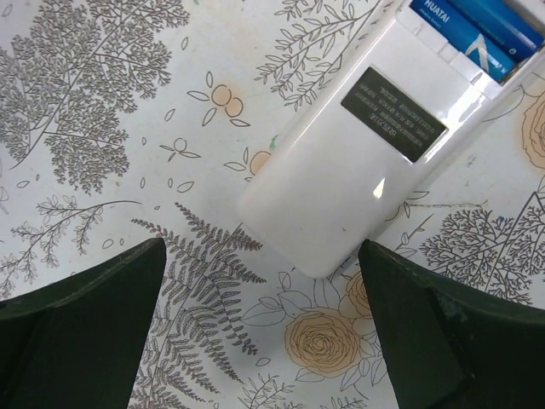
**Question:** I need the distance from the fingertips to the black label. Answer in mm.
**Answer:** 76

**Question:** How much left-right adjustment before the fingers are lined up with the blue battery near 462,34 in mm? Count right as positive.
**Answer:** 72

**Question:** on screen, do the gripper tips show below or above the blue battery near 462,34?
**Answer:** below

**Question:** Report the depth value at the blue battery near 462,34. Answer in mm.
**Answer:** 118

